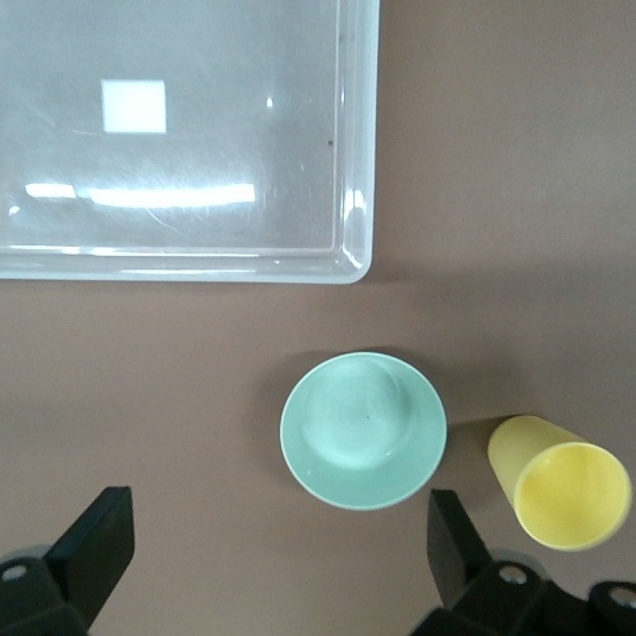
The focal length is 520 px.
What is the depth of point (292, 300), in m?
0.40
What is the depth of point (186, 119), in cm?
37.6
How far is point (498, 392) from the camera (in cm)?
41.3
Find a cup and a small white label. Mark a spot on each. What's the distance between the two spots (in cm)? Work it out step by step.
Cup: at (567, 487), depth ≈ 39.4 cm
Small white label: at (135, 103), depth ≈ 37.4 cm
Difference across the image ≈ 43.3 cm
Depth difference = 39.4 - 37.4 = 2.0 cm
Total distance = √(difference across the image² + depth difference²) = √(43.3² + 2.0²) = 43.3 cm
